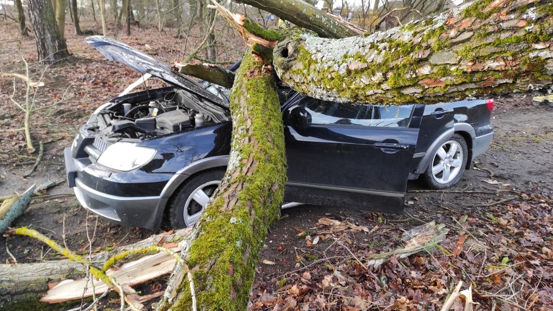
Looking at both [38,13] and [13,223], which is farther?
[38,13]

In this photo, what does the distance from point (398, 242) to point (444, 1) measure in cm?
735

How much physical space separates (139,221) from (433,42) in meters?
2.86

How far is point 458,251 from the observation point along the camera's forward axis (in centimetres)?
303

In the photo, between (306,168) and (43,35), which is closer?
(306,168)

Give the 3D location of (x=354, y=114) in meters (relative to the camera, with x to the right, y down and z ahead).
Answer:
(0.84, -0.44, 3.49)

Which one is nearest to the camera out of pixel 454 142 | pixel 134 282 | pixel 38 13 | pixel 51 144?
pixel 134 282

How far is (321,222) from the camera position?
11.9ft

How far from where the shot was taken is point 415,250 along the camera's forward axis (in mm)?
2961

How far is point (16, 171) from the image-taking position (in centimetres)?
478

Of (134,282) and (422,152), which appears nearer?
(134,282)

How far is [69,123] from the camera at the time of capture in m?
6.42

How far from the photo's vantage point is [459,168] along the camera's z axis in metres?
4.68

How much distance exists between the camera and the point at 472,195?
436cm

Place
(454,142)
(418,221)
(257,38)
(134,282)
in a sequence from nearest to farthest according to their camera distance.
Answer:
(134,282) → (257,38) → (418,221) → (454,142)

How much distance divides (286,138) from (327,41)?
1309 mm

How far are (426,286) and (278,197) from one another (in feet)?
4.96

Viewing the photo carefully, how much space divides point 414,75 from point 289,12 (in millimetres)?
2619

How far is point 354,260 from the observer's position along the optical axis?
293 cm

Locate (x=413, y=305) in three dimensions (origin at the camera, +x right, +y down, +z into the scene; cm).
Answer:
(101, 111, 238)

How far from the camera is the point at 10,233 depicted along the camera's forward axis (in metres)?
3.29

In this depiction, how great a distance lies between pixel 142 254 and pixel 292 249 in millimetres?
1365

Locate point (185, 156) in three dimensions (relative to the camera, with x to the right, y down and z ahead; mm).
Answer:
(-882, 14, 3143)
